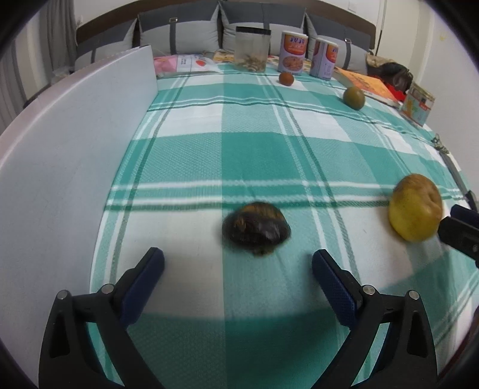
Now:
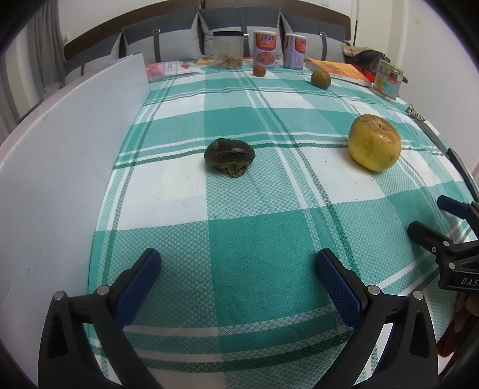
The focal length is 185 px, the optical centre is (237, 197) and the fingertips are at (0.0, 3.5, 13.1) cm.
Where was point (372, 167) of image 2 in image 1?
[410, 239]
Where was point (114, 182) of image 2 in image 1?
[105, 233]
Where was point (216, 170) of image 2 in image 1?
[236, 242]
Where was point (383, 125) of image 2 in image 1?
[432, 194]
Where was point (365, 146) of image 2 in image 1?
[412, 222]
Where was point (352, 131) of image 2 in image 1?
[400, 196]
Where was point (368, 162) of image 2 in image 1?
[407, 235]
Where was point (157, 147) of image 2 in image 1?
[159, 186]
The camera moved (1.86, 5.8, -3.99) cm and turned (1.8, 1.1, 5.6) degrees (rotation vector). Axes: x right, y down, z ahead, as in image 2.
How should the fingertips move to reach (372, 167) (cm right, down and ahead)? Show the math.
In image 1: (410, 239)
Lens distortion: too large to triangulate
Estimated depth ≈ 15.1 cm
Right of the camera ≈ 13.9 cm
Down from the camera ≈ -3.1 cm
From the fingertips = (right, down, depth) - fingertips = (13.9, -3.1, 15.1) - (0.0, 3.5, 13.1) = (13.9, -6.6, 2.0) cm
Between the fingers? no
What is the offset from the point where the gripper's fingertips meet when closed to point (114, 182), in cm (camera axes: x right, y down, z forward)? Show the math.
In image 1: (105, 233)
Lens distortion: too large to triangulate
Estimated depth ≈ 15.6 cm
Right of the camera ≈ -12.4 cm
Down from the camera ≈ -1.5 cm
From the fingertips = (right, down, depth) - fingertips = (-12.4, -1.5, 15.6) - (0.0, 3.5, 13.1) = (-12.4, -5.0, 2.5) cm
Between the fingers? no
